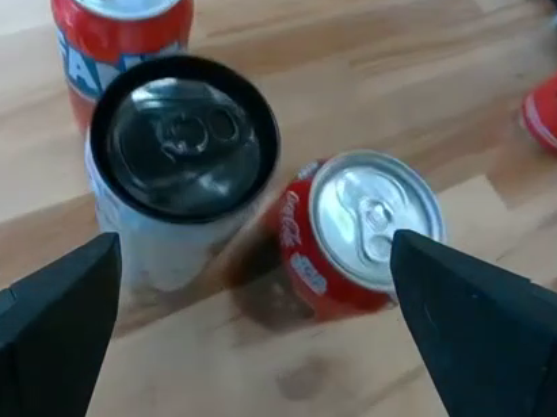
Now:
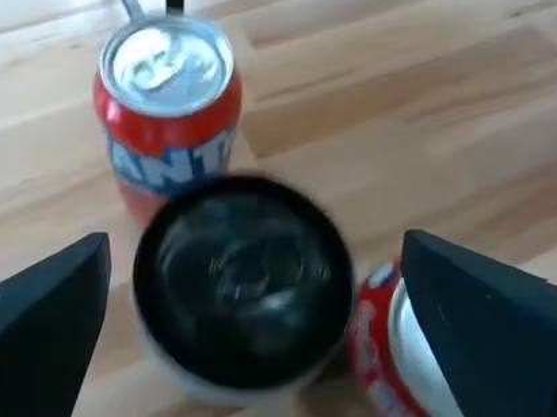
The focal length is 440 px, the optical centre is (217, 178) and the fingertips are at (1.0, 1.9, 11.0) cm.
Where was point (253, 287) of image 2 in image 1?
[195, 147]
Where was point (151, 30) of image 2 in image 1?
out of view
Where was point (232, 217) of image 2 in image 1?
[179, 91]
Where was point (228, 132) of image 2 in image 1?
[180, 45]
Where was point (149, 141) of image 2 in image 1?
[104, 45]
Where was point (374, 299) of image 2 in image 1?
[298, 190]
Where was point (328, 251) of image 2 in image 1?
[262, 134]
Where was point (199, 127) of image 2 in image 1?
[153, 34]
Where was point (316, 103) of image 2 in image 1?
[264, 42]
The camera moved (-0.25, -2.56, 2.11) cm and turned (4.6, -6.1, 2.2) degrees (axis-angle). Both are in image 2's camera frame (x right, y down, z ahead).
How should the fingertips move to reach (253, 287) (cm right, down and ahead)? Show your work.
Same point in image 1: (195, 147)
Lens distortion: small
Without the rotation = (195, 147) rotated by (-4.6, 6.1, -2.2) degrees = (241, 182)
Shift in y = 182 - 287 = -105 px
Pixels from centre = 182 - 178 = 4 px
Depth = (focal length * move down - pixels from centre * move ahead) / shift = (440 * (-2.56) - 4 * 2.11) / (-105) = (-1126.4 - 8.44) / (-105) = -1134.84 / (-105) = 10.8 cm
Right of the camera = (x - centre x) * depth / focal length = (253 - 217) * 10.8 / 440 = 0.9 cm
Down from the camera = (y - centre y) * depth / focal length = (287 - 178) * 10.8 / 440 = 2.7 cm
From the fingertips = (right, down, depth) - fingertips = (0.9, 2.7, 10.8) - (1.0, 1.9, 11.0) = (-0.1, 0.8, -0.2) cm
If I closed now, would that point be between the fingertips? yes
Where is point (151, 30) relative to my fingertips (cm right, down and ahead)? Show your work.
Same point in image 1: out of view, so can't triangulate
Depth ~ 18.6 cm
Right of the camera = (x - centre x) * depth / focal length = (151 - 217) * 18.6 / 440 = -2.8 cm
Down from the camera = (y - centre y) * depth / focal length = (30 - 178) * 18.6 / 440 = -6.3 cm
From the fingertips = (right, down, depth) - fingertips = (-2.8, -6.3, 18.6) - (1.0, 1.9, 11.0) = (-3.8, -8.2, 7.6) cm
If I closed now, would that point be between the fingertips? no
